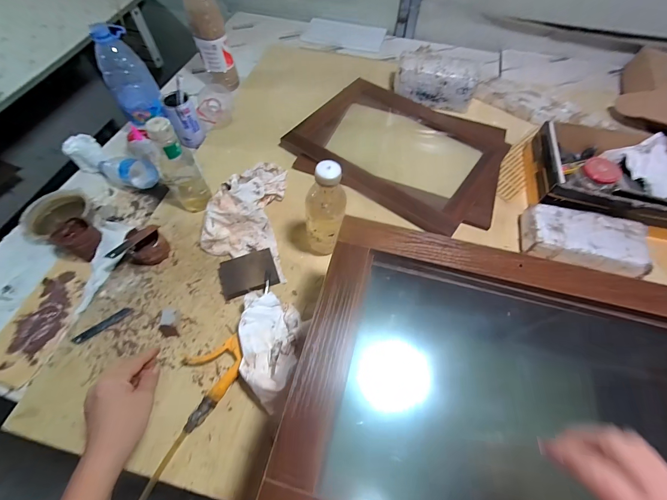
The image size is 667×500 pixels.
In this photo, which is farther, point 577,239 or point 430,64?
point 430,64

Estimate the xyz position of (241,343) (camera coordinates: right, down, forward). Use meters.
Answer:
(-0.145, 0.148, 0.466)

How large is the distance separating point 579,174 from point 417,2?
0.820 metres

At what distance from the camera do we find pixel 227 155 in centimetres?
75.9

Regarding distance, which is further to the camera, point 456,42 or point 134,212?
point 456,42

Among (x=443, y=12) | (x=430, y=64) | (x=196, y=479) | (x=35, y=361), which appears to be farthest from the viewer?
(x=443, y=12)

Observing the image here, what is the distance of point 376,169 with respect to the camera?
742mm

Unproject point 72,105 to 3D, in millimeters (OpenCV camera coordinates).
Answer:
(-1186, -657, 1335)

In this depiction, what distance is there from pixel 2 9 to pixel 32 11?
0.105 metres

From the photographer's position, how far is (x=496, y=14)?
1.006 m

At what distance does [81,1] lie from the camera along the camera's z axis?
1159 millimetres

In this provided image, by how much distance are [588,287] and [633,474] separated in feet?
0.722

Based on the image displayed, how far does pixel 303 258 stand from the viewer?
23.77 inches

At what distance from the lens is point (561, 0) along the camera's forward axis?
3.188 ft

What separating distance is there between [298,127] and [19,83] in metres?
0.881

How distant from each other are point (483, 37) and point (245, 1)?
3.020ft

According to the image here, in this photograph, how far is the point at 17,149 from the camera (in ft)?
3.815

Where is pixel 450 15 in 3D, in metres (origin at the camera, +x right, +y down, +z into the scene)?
(0.407, -0.819, 1.025)

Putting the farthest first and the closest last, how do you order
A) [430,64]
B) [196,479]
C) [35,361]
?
1. [430,64]
2. [35,361]
3. [196,479]

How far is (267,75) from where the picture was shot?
0.964 metres

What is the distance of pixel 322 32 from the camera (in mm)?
1072

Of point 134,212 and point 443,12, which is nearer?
point 134,212

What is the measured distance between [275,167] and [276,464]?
0.585 metres
